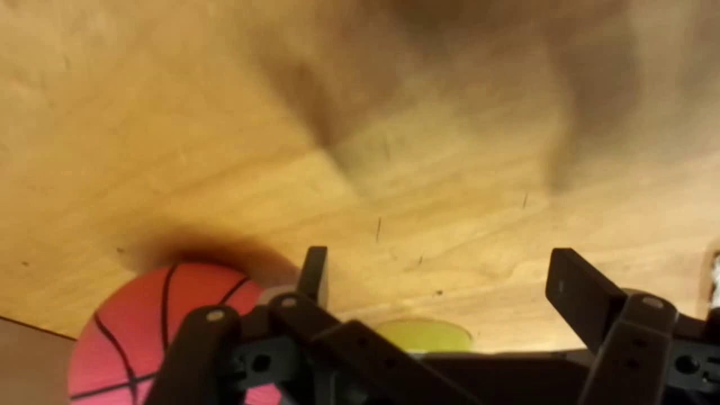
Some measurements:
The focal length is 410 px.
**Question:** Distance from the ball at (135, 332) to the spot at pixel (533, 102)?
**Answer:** 21.2 cm.

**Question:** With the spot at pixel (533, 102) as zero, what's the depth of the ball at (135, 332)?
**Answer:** 6.4 cm.

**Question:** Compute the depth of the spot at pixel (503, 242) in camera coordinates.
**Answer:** 22.3 cm.

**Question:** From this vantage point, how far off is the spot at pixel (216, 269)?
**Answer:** 25.2 cm.

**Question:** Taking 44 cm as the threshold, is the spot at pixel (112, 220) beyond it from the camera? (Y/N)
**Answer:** N.

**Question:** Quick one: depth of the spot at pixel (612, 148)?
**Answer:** 16.1 cm.

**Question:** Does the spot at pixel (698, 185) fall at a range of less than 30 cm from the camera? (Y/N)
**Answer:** Y.

